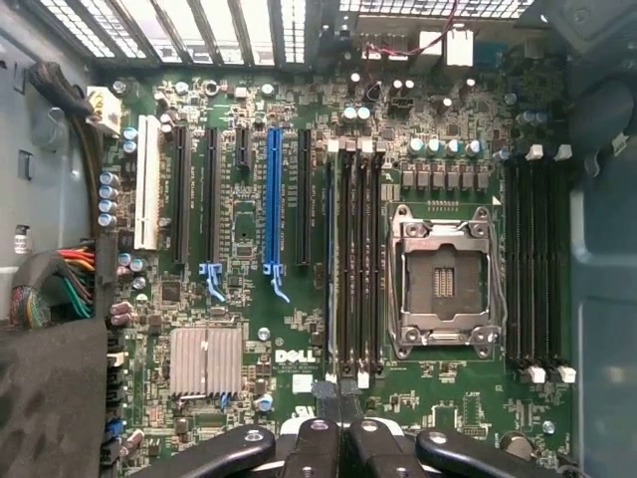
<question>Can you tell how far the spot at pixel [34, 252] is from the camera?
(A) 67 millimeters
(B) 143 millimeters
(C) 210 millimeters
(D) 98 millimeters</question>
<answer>(C) 210 millimeters</answer>
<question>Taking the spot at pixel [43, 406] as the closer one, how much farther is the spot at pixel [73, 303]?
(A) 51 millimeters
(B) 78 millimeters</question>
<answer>(A) 51 millimeters</answer>
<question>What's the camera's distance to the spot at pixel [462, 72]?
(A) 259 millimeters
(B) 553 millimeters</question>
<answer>(A) 259 millimeters</answer>
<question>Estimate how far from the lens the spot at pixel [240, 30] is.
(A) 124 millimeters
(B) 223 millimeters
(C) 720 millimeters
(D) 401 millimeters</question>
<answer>(B) 223 millimeters</answer>
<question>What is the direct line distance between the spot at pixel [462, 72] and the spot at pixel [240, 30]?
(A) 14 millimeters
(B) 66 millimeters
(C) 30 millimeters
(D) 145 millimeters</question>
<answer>(D) 145 millimeters</answer>
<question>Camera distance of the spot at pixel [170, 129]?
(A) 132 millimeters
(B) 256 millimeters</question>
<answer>(B) 256 millimeters</answer>
